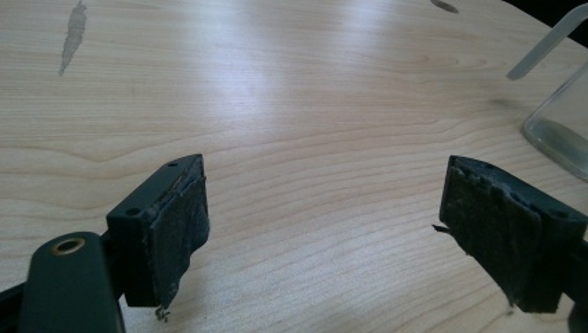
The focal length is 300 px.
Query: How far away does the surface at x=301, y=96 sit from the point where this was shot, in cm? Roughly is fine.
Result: The depth is 20cm.
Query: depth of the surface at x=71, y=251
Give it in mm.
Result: It's roughly 59mm from the lens.
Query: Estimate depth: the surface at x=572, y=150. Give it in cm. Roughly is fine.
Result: Somewhere near 22cm.
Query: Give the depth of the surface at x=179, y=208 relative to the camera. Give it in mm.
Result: 75mm, roughly.
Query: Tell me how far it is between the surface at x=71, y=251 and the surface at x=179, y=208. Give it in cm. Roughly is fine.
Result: Roughly 2cm.
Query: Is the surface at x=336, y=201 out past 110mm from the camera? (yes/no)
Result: Yes.
